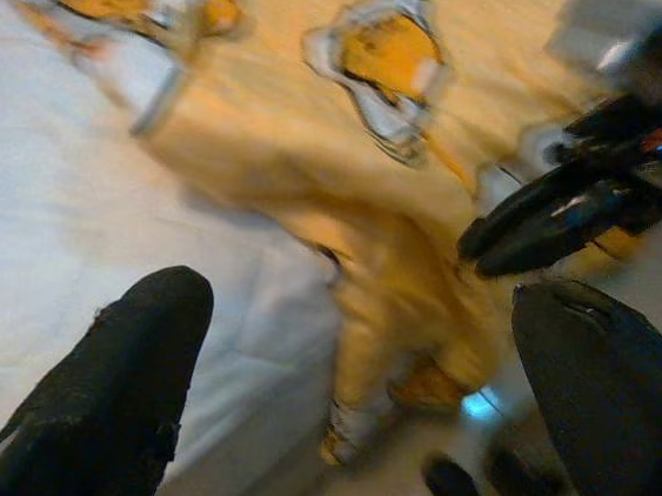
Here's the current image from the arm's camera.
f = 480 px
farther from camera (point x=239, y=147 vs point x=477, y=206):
point x=477, y=206
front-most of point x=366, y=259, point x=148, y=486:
point x=148, y=486
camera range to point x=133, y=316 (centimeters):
7.4
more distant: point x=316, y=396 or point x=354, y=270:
point x=316, y=396
